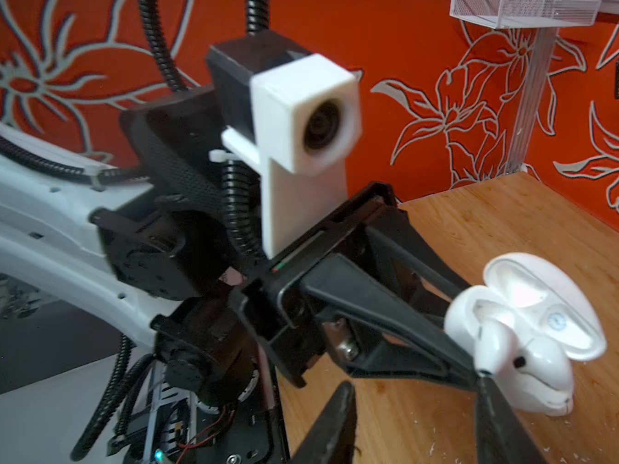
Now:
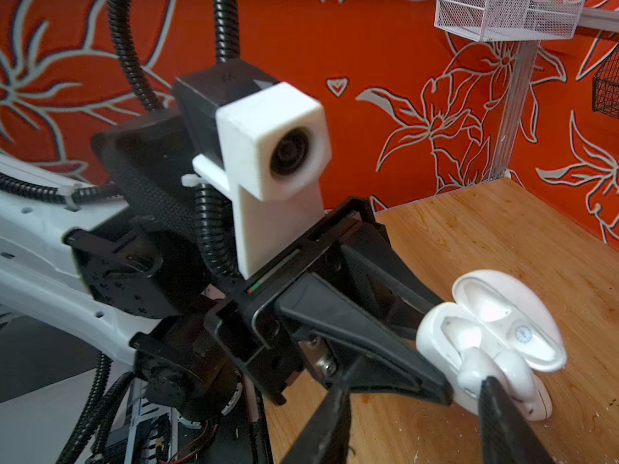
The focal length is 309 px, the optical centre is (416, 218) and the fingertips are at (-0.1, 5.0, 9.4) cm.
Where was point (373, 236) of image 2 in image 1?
[397, 219]
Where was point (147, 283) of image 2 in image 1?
[170, 263]
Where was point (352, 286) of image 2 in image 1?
[375, 270]
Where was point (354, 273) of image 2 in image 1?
[377, 257]
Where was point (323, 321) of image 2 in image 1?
[349, 301]
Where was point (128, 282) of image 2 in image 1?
[150, 262]
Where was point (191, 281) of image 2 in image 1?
[211, 264]
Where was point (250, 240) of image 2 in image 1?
[276, 217]
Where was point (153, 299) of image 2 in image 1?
[175, 279]
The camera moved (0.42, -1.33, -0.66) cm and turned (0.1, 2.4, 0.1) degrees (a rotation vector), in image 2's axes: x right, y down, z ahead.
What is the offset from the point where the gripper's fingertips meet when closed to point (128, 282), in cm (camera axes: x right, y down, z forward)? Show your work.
Same point in image 1: (150, 262)
Lens distortion: small
Corrected for the turn = (150, 262) rotated by (-0.1, -2.4, -0.1) degrees = (127, 265)
Shift in y = 265 - 282 = -17 px
Pixels from centre = 265 - 218 = 47 px
Depth = (focal length · move down - pixels from centre · move ahead) / shift = (309 · (-1.33) - 47 · (-0.66)) / (-17) = (-410.97 - (-31.02)) / (-17) = -379.95 / (-17) = 22.3 cm
Right of the camera ≈ -20.8 cm
Down from the camera ≈ 4.4 cm
Offset = (right, down, depth) - fingertips = (-20.8, 4.4, 22.3) - (-0.1, 5.0, 9.4) = (-20.7, -0.6, 12.9) cm
Between the fingers? no
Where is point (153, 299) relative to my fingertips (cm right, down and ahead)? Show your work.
Same point in image 1: (175, 279)
Lens distortion: small
Corrected for the turn = (175, 279) rotated by (-0.1, -2.4, -0.1) degrees = (153, 282)
Shift in y = 282 - 299 = -17 px
Pixels from centre = 282 - 218 = 64 px
Depth = (focal length · move down - pixels from centre · move ahead) / shift = (309 · (-1.33) - 64 · (-0.66)) / (-17) = (-410.97 - (-42.24)) / (-17) = -368.73 / (-17) = 21.7 cm
Right of the camera ≈ -18.5 cm
Down from the camera ≈ 5.3 cm
Offset = (right, down, depth) - fingertips = (-18.5, 5.3, 21.7) - (-0.1, 5.0, 9.4) = (-18.4, 0.3, 12.3) cm
Between the fingers? no
